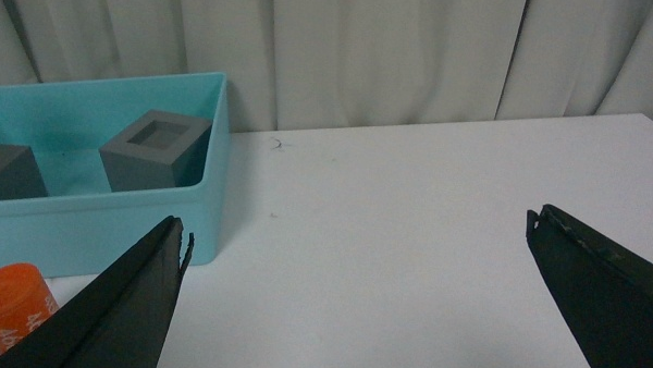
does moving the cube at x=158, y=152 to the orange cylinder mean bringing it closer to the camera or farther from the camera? Closer.
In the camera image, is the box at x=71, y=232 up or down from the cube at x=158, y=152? Down.
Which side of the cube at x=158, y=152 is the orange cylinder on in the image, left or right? Left.
